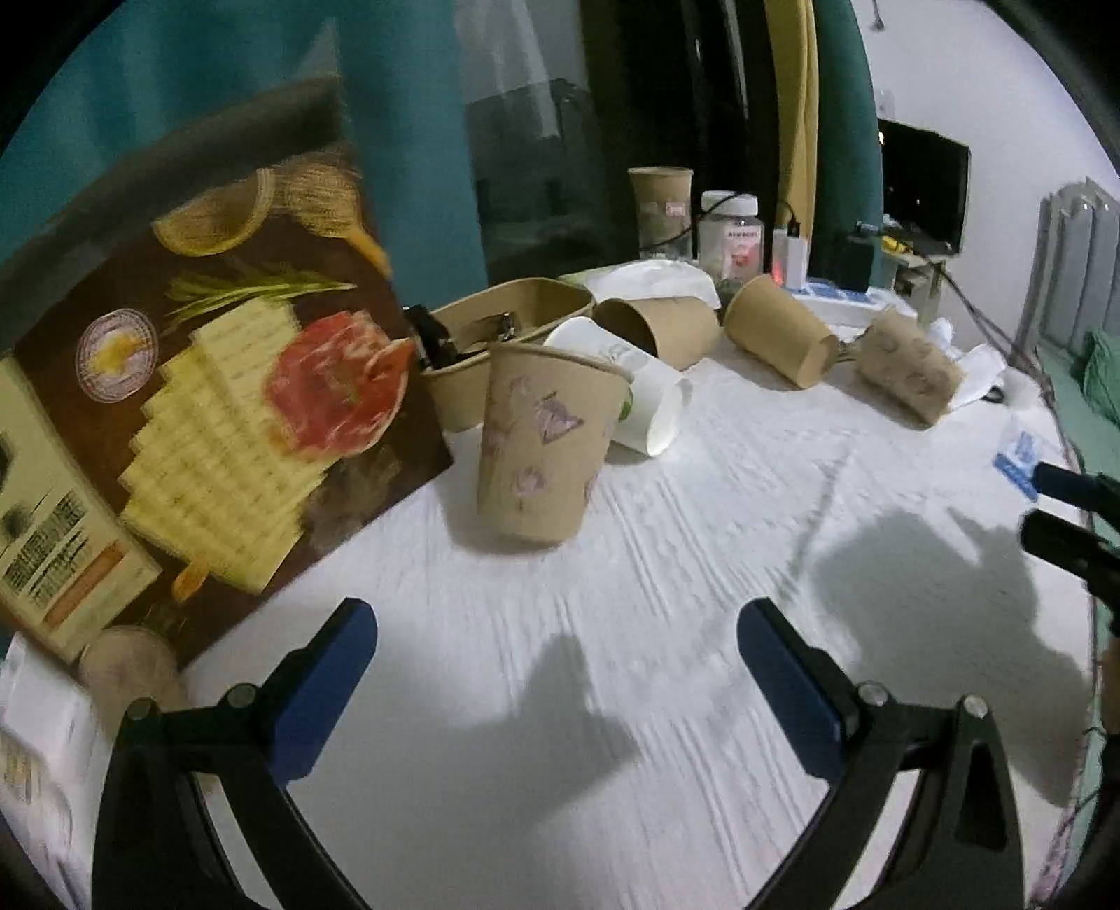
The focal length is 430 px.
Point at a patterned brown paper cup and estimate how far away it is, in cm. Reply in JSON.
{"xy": [542, 440], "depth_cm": 18.7}
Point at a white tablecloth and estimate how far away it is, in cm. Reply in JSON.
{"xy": [630, 596], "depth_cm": 20.2}
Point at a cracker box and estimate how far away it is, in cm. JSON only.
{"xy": [209, 391], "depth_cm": 15.4}
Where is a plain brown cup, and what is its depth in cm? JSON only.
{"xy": [658, 328], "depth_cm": 27.0}
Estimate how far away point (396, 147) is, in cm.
22.7
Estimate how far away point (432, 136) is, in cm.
23.6
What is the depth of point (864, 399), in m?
0.280
